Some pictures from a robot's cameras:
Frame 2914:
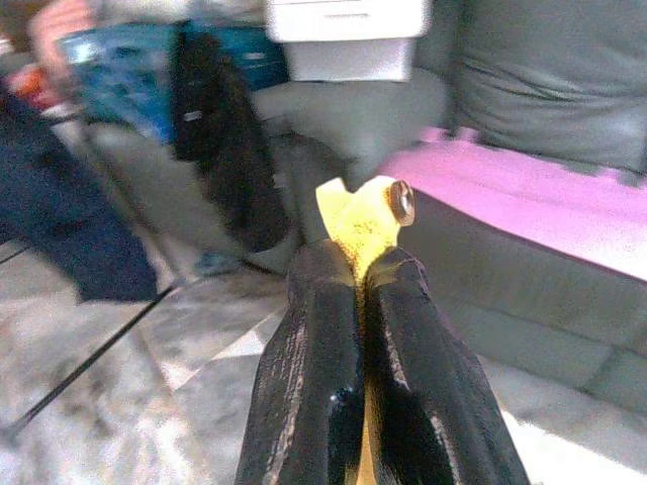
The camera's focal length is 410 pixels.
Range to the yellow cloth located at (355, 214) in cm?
9.3
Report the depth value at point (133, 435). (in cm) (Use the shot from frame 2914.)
88.2
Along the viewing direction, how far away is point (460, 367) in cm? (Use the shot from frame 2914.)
6.2
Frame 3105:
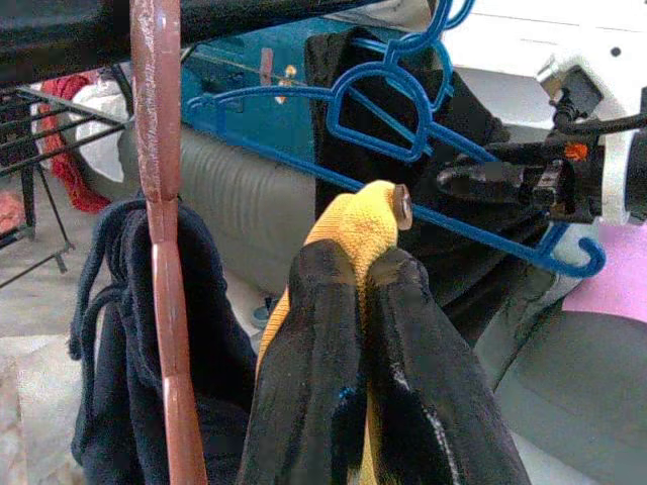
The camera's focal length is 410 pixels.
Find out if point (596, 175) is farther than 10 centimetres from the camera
Yep.
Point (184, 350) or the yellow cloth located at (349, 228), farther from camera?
point (184, 350)
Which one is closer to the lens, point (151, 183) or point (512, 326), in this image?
point (151, 183)
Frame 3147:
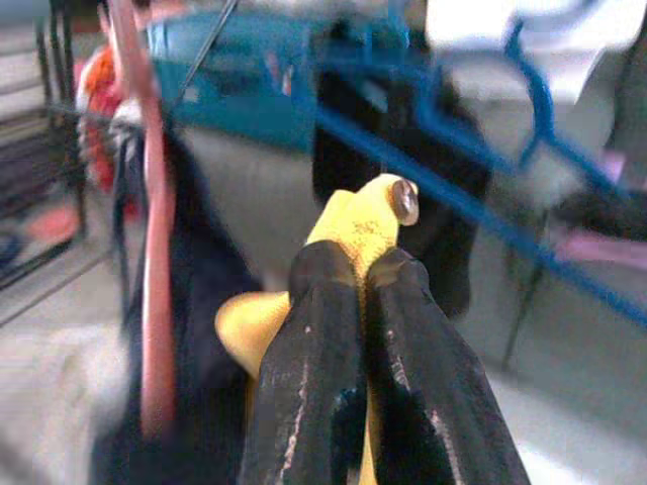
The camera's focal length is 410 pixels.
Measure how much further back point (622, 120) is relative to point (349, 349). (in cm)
86.3
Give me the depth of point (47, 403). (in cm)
87.7
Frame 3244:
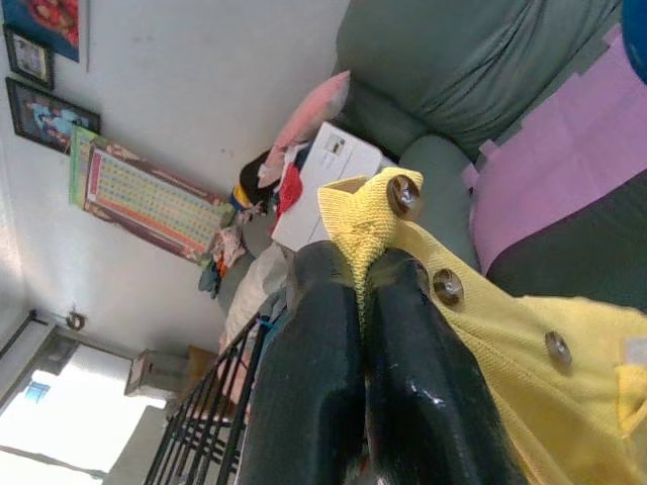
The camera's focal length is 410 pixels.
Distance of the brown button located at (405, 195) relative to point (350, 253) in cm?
1.8
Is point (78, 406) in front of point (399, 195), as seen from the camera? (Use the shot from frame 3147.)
Nope.
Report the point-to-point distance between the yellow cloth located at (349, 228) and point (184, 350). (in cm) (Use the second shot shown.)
6.5
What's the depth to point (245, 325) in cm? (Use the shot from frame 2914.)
113.2
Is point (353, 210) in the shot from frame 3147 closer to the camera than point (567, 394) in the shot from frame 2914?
Yep.
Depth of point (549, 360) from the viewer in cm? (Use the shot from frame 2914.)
86.6
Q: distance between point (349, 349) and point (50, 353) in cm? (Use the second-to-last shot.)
114.8
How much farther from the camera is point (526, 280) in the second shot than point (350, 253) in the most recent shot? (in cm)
55.8
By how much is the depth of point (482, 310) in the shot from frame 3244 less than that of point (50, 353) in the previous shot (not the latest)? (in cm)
85.9
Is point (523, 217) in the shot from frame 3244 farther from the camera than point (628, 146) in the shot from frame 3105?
Yep.
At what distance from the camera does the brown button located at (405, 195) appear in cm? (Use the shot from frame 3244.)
9.2
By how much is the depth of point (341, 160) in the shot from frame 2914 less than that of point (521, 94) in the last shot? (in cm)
18.8
